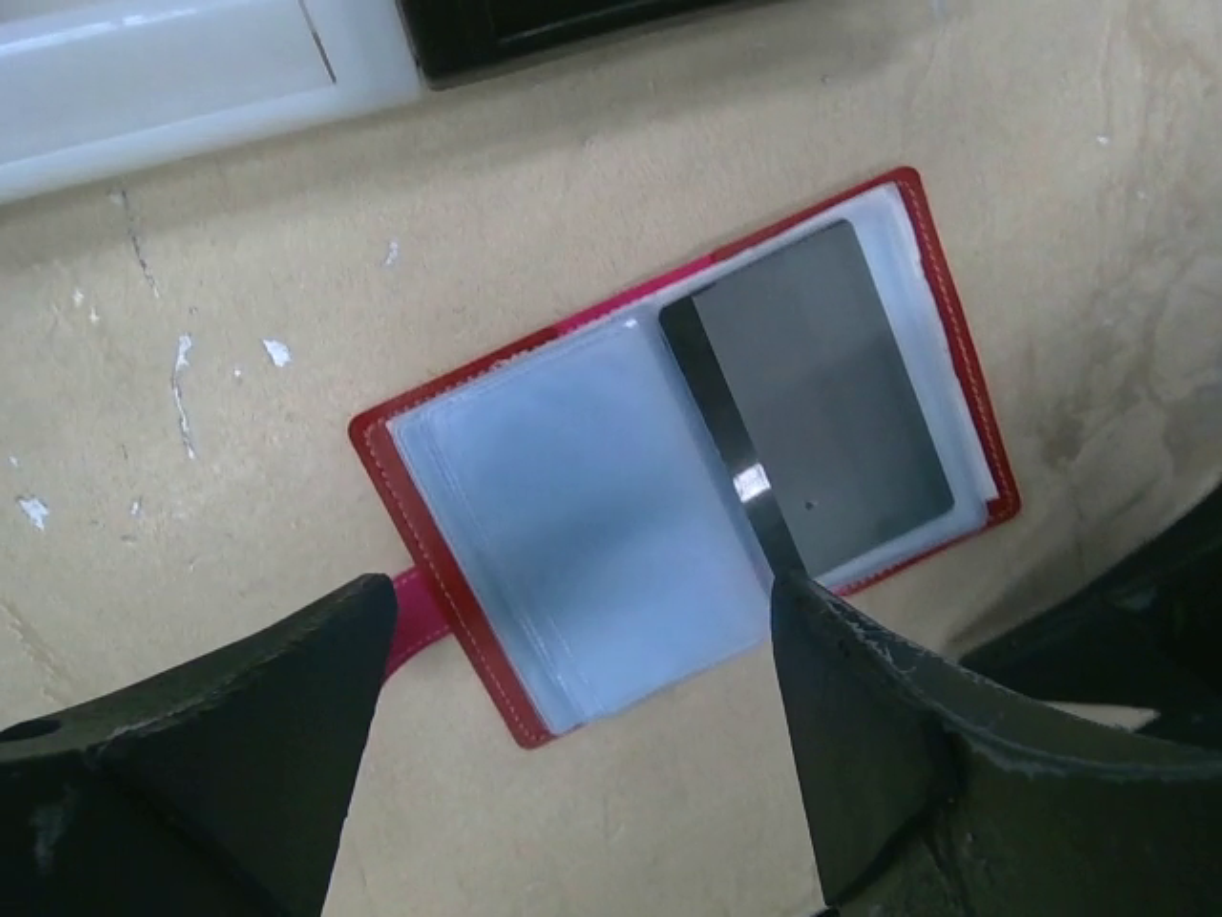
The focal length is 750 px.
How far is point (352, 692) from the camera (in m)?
0.123
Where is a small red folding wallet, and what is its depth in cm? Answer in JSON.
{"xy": [600, 491], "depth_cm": 19.1}
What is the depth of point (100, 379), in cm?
17.6
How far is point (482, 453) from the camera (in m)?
0.186
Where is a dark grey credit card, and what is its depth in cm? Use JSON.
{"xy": [787, 352], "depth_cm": 19.2}
